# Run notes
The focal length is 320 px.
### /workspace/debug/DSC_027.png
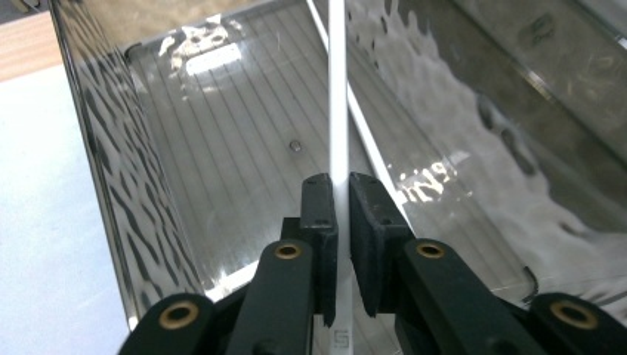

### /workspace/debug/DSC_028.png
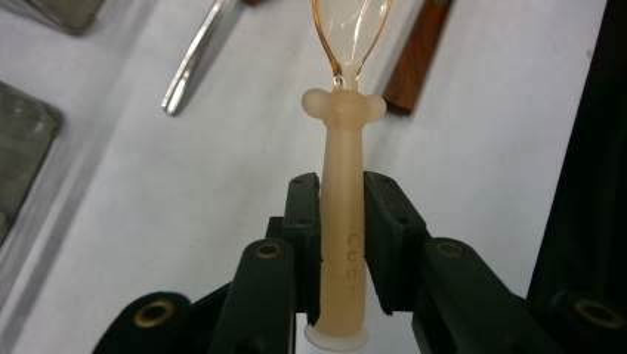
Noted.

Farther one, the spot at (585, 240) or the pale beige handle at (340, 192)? the spot at (585, 240)
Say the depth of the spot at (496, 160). 0.156m
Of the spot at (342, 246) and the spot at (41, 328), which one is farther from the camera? the spot at (41, 328)
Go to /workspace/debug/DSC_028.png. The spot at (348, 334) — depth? 0.092m
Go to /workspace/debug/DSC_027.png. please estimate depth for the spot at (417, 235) 0.166m
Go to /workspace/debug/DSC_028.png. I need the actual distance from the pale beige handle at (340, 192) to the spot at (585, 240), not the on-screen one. 0.139m
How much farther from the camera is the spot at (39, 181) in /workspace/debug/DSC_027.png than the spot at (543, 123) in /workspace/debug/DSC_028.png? 0.026m
